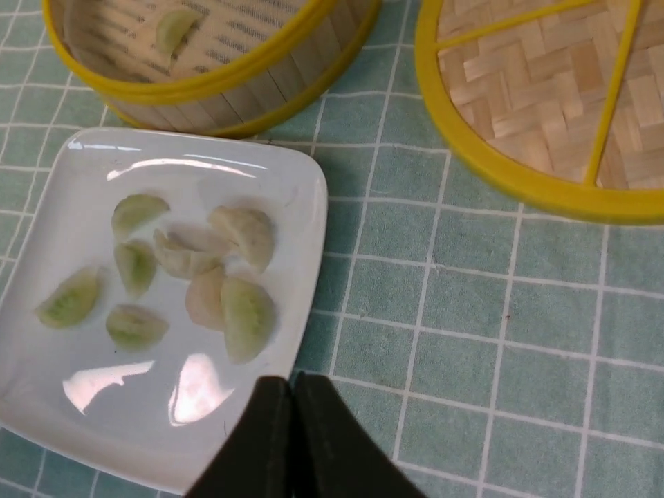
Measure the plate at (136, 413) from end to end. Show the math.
Physical size: about 24.5 cm
Edge pixels: (93, 466), (223, 140)
Apparent size = sqrt((223 - 93)^2 + (466 - 140)^2) = 351 px
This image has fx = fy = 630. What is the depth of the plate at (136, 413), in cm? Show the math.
Distance from the camera = focal length * physical size / apparent size = 630 * 24.5 / 351 = 44.0 cm
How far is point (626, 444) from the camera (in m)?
0.324
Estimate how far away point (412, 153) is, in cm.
41.7
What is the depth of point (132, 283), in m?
0.460
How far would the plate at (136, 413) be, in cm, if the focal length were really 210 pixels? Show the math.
Distance from the camera = focal length * physical size / apparent size = 210 * 24.5 / 351 = 14.7 cm
